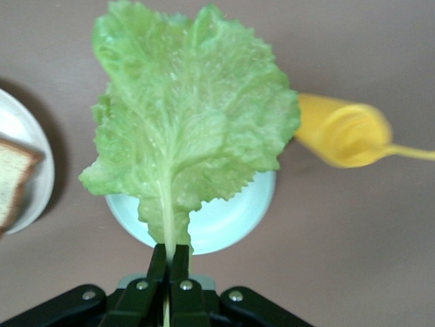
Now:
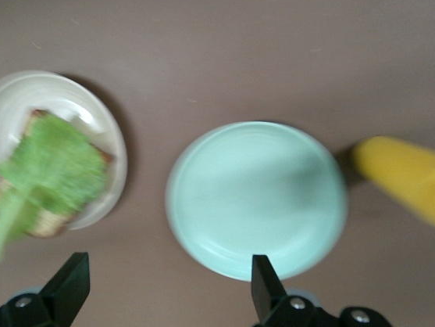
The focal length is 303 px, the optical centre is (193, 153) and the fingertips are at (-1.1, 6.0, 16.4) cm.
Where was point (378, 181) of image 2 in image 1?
[299, 136]
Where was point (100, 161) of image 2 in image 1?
[25, 160]
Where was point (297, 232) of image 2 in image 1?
[234, 208]
